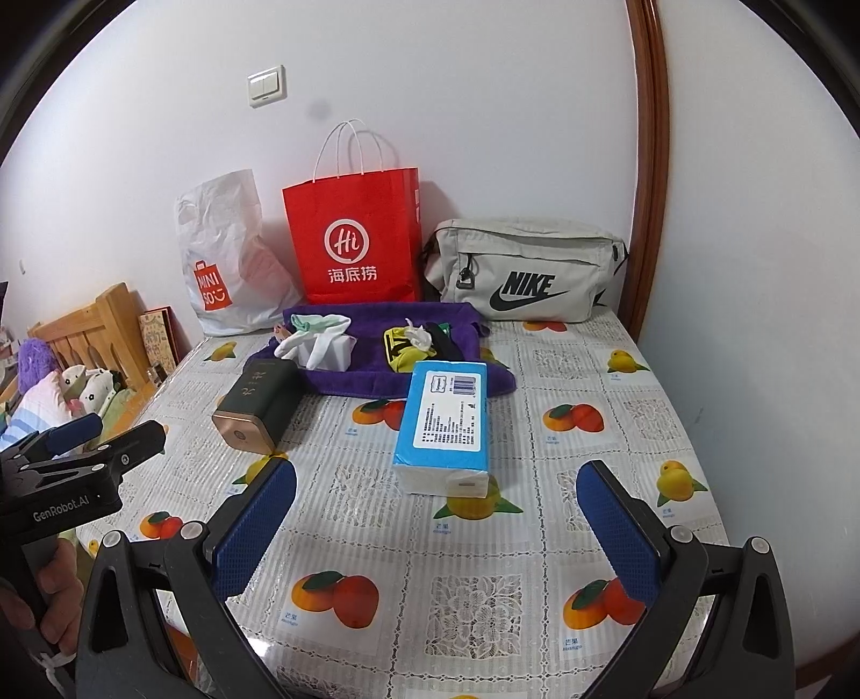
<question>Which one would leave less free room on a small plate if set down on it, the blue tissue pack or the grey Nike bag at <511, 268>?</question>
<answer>the grey Nike bag</answer>
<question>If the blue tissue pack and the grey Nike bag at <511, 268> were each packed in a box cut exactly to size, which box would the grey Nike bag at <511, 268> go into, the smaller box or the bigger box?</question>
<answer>the bigger box</answer>
